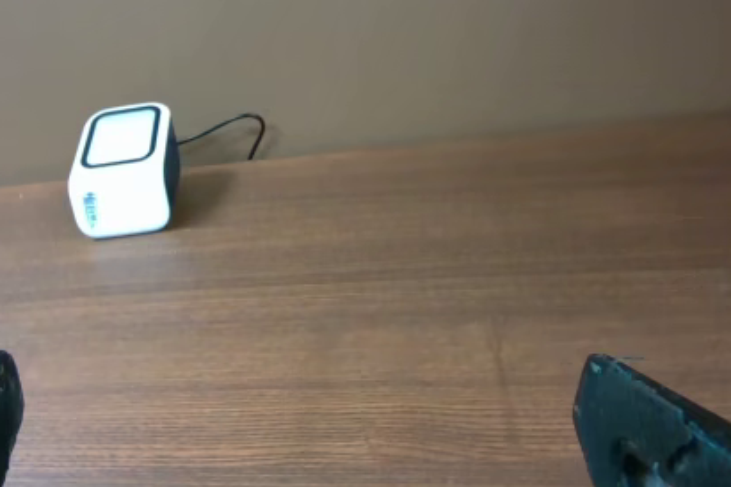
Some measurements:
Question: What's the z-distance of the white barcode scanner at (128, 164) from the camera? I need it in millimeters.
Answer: Around 520 mm

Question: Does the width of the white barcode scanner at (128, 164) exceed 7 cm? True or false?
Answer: True

